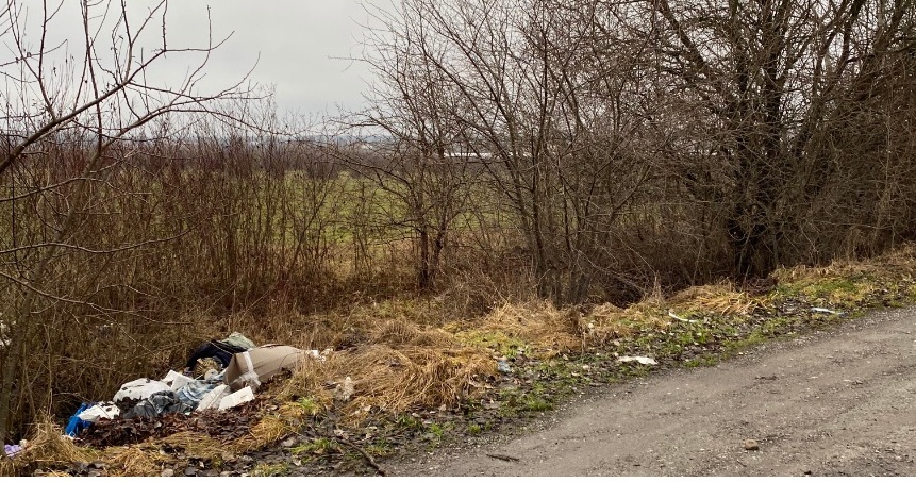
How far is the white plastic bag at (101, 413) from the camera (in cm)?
553.1
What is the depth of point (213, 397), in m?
5.746
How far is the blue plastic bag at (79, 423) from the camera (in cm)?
533.2
